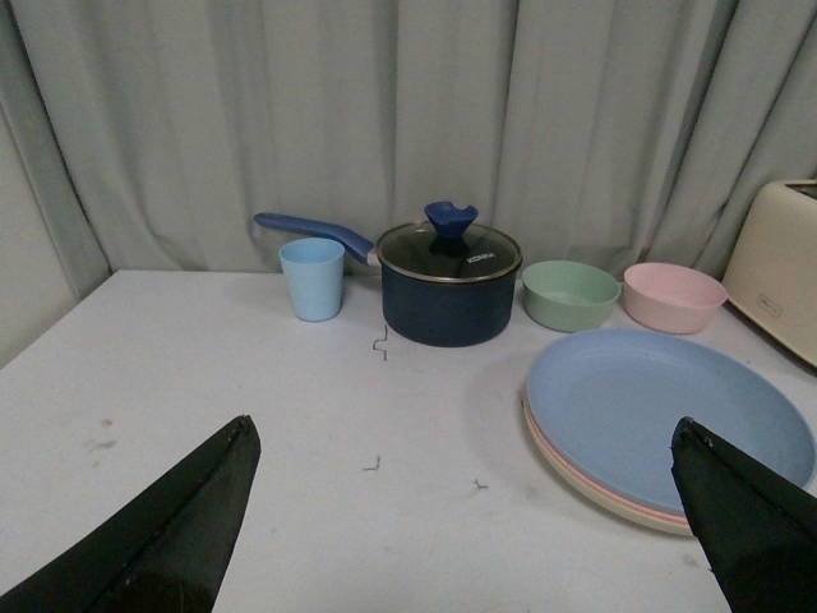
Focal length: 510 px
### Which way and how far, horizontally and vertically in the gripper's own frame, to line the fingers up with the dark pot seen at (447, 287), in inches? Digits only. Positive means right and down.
1.3, 6.8

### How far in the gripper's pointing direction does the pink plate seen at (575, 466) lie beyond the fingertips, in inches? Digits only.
7.9

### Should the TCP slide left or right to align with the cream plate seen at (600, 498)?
right

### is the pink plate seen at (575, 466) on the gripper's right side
yes

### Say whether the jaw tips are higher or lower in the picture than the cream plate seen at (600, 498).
higher

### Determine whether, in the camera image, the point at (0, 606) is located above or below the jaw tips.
below

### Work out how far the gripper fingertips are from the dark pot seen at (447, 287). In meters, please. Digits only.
0.436

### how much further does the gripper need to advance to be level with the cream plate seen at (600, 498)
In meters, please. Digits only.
0.180

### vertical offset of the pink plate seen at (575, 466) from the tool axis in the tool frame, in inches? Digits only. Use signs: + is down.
8.9

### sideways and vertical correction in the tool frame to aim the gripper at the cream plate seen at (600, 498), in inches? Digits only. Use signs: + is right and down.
5.3, 9.4

